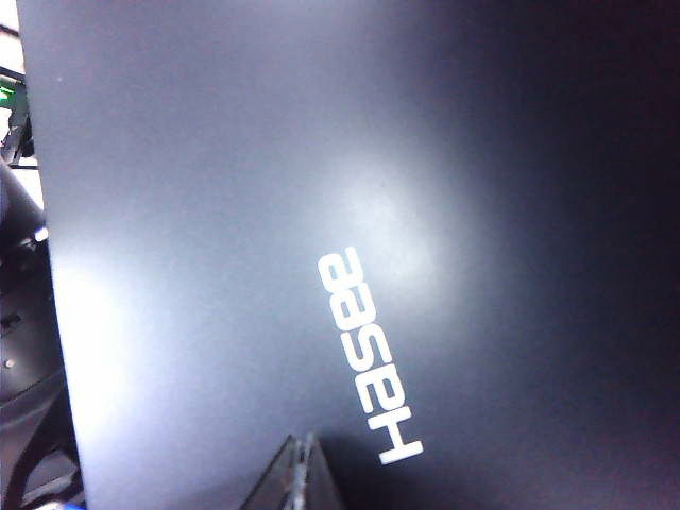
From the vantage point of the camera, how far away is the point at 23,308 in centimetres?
17.7

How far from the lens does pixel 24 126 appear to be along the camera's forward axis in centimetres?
38.0

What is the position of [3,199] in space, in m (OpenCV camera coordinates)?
(-0.122, -0.019, 0.173)

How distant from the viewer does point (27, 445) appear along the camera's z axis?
0.597 ft

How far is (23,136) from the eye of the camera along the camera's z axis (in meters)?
0.380

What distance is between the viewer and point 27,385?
17.9 centimetres

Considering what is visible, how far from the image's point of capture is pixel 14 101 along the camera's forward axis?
38.5 cm

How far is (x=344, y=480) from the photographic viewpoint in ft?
0.579

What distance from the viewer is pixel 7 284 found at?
0.177 metres

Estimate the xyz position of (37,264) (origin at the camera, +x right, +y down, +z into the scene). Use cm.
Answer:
(-11.5, 0.4, 18.0)

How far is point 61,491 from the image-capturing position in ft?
0.628
